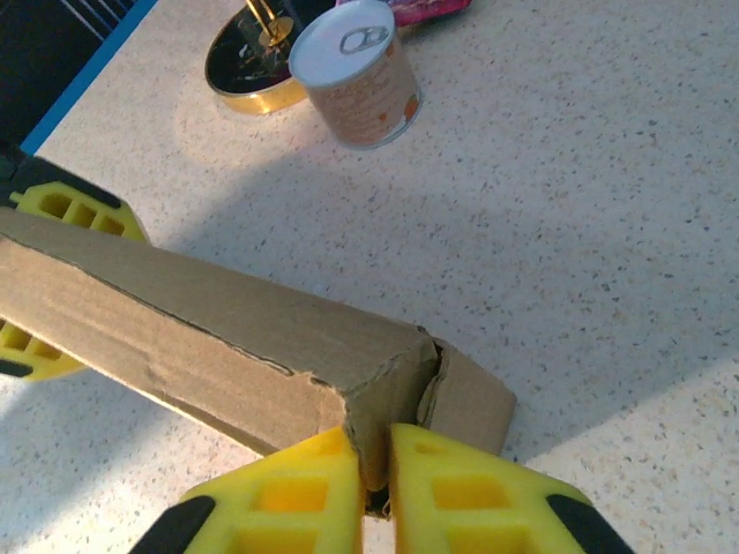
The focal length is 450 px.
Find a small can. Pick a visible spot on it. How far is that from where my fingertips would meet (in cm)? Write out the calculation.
Where the fingertips would meet: pixel (377, 449), depth ≈ 9.3 cm
Small can: pixel (356, 74), depth ≈ 27.4 cm
Ahead = object depth − fingertip depth = 27.4 − 9.3 = 18.1 cm
Right of the fingertips ≈ -1.1 cm
Down from the fingertips ≈ -16.1 cm
Straight-line distance = √(ahead² + right² + down²) = √(18.1² + (-1.1)² + (-16.1)²) = 24.2 cm
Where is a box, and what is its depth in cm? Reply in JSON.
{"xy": [207, 324], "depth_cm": 10.9}
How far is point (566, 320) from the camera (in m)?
0.23
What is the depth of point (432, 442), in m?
0.08
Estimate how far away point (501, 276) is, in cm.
25.0
